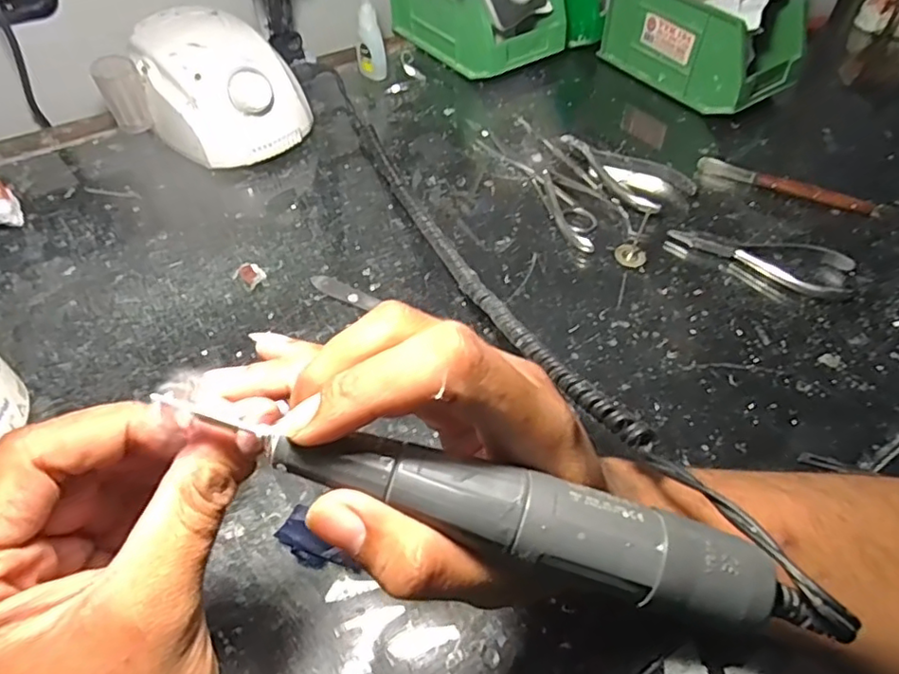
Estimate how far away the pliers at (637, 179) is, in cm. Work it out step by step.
Edges: (561, 142), (695, 184)
Real size across the view ≈ 11.5 cm
Apparent size = √((695 − 561)² + (184 − 142)²) = 140 px
Focal length ≈ 600 px
Depth = focal length × real size / apparent size = 600 × 11.5 / 140 = 49.3 cm
